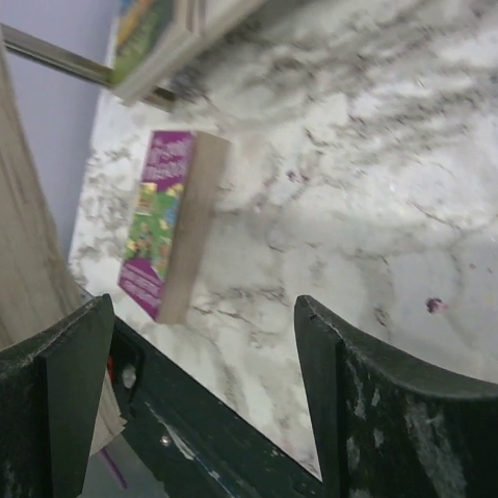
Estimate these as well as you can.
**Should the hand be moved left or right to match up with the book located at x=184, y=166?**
left

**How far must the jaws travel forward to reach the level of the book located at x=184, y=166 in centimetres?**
approximately 24.9 cm

